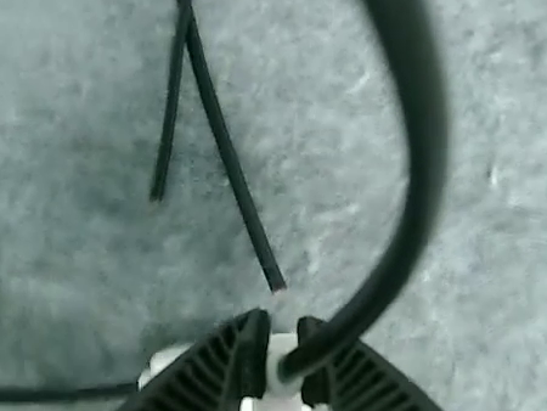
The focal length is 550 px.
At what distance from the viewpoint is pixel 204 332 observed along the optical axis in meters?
0.203

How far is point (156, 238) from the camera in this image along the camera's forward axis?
0.689 ft

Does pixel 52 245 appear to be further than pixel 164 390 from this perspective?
Yes

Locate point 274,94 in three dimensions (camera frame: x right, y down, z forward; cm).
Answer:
(0.0, -4.1, 20.5)

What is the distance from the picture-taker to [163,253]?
0.209 metres

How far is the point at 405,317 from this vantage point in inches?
7.33

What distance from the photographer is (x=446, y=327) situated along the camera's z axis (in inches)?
7.19

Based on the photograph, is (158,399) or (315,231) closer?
(158,399)

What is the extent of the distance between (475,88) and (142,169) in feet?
0.412

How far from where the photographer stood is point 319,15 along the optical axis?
0.204 m

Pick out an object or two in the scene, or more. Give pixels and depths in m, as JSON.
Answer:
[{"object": "white plug", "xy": [275, 403], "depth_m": 0.118}]

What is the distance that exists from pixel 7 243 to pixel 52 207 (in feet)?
0.075

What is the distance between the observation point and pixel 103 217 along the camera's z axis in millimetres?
215

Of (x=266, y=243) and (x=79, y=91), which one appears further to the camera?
(x=79, y=91)

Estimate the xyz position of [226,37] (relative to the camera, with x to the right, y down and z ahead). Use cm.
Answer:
(-1.7, -6.3, 21.1)

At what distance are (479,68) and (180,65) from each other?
10.9cm

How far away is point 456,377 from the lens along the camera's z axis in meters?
0.181

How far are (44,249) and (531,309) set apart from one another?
0.180 m
